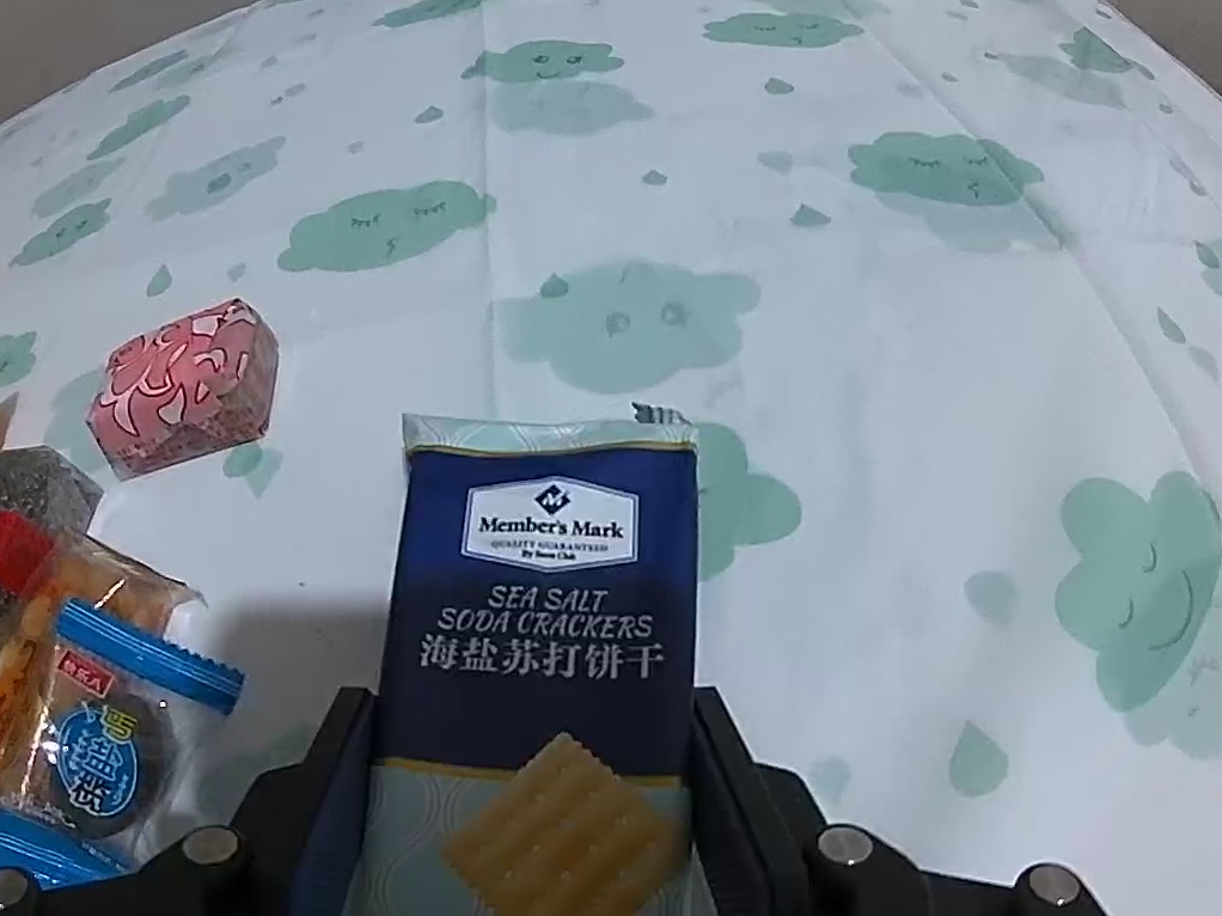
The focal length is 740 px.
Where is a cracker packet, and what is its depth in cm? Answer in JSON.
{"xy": [521, 893], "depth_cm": 9.0}
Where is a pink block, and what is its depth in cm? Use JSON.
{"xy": [182, 391], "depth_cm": 16.6}
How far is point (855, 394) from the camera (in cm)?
15.4
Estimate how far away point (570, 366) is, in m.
0.173
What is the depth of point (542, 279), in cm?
19.1
